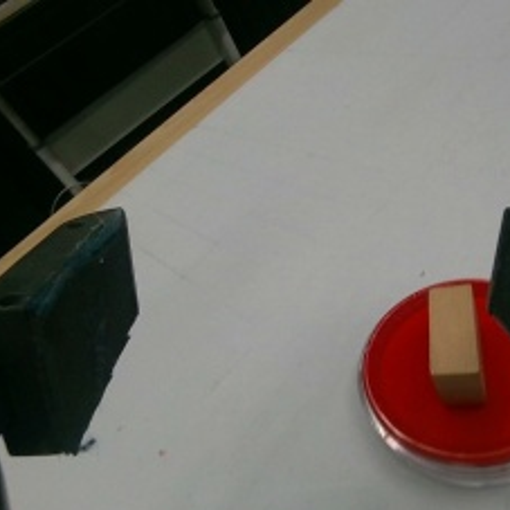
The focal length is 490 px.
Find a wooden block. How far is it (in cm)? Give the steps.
Position in the image: (454, 331)
Edge pixels: (447, 288), (460, 404)
Size in pixels = √((460 - 447)² + (404 - 288)²) = 117 px
Actual size ≈ 4.0 cm
Depth = focal length × actual size / size in pixels = 490 × 4.0 / 117 = 16.8 cm
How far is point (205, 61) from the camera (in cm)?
179.7
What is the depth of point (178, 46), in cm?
172.1
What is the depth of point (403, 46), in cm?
38.5
